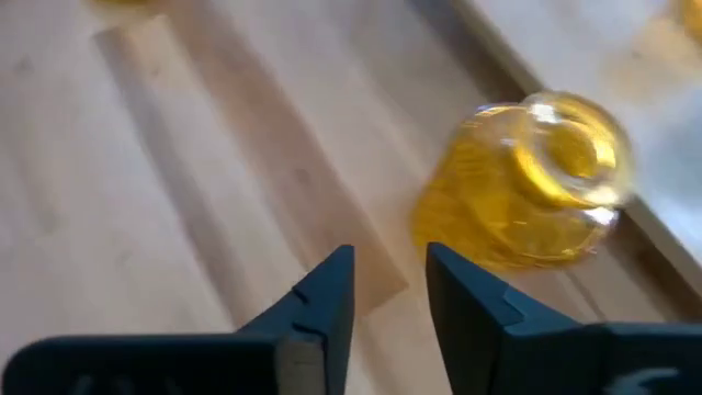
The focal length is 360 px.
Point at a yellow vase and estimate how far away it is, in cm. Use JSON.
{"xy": [524, 192], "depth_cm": 12.1}
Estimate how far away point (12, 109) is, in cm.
19.4
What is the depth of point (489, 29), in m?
0.216
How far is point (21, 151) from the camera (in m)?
0.187
